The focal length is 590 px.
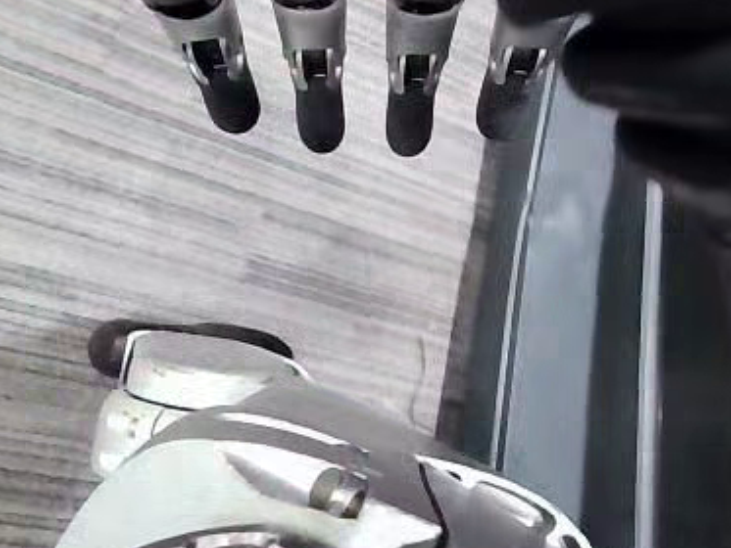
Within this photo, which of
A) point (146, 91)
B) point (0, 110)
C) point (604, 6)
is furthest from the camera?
point (146, 91)

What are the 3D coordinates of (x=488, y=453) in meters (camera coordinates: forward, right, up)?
(0.549, 0.116, -0.168)

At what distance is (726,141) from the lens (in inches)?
2.52

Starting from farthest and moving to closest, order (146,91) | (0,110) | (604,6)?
(146,91) > (0,110) > (604,6)

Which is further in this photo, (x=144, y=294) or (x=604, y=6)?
(x=144, y=294)

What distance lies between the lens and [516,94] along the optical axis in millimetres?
152

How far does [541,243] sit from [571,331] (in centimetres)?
9.6

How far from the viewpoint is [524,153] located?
2.187ft

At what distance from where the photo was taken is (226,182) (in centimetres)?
63.7

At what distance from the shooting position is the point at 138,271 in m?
0.590

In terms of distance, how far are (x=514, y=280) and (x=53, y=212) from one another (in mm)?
448

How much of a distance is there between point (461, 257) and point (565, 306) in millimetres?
158

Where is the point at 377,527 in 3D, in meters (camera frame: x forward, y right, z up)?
(0.135, 0.003, -0.058)

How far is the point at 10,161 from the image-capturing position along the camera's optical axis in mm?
567

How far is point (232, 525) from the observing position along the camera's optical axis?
0.137m

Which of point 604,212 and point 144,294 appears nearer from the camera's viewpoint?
point 144,294

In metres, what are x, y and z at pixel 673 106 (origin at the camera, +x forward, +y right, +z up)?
(0.064, 0.034, 0.018)

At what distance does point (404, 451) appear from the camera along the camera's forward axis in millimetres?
199

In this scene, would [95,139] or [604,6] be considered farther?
[95,139]

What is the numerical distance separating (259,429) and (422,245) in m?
0.543

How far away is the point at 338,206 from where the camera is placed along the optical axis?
0.679 m

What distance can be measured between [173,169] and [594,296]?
45.9cm

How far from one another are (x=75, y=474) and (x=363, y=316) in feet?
1.037
